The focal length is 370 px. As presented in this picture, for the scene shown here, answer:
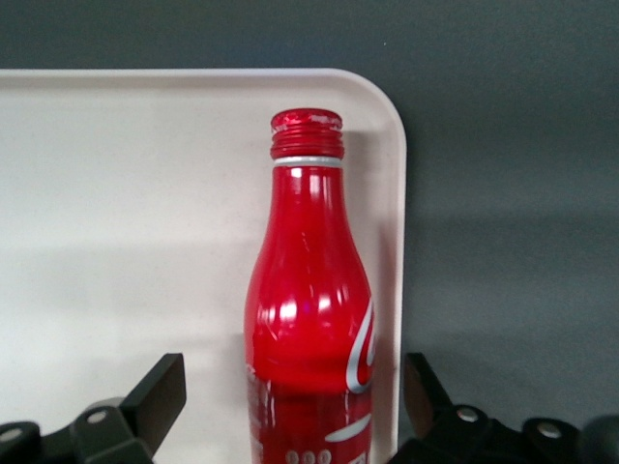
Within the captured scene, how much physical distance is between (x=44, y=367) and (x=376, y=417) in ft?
0.544

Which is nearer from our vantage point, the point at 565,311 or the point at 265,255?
the point at 265,255

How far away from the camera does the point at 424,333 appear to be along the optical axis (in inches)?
6.96

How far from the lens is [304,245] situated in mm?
137

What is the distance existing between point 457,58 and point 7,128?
215 millimetres

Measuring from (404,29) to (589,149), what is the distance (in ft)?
0.331

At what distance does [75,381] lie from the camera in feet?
0.603

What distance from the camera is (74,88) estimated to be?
17.5cm

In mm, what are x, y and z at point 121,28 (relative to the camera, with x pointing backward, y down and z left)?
(-173, -96, 90)

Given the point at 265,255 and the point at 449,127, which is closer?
the point at 265,255

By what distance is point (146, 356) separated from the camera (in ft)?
0.597

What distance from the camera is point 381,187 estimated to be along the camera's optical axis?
0.561ft

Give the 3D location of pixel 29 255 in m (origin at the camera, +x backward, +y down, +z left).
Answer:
(-0.181, 0.011, 0.139)

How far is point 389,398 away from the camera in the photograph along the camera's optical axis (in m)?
0.178

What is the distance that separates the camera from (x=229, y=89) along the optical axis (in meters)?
0.173

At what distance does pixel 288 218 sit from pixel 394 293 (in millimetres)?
65

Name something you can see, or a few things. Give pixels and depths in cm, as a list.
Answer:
- coke bottle (309, 291): 13.4 cm
- pale beige tray (127, 192): 17.8 cm

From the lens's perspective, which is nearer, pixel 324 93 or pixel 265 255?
pixel 265 255
